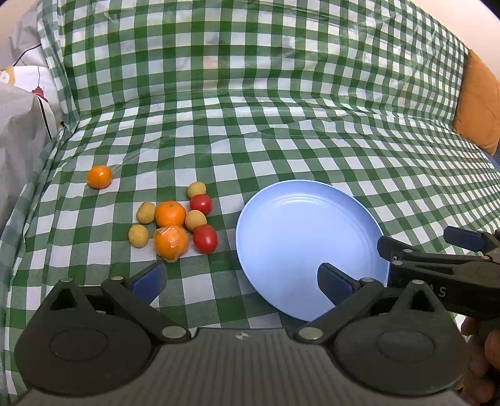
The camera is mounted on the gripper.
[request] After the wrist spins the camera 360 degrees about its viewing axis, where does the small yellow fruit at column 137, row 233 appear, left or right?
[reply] left
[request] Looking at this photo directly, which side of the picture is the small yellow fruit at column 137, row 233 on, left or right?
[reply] left
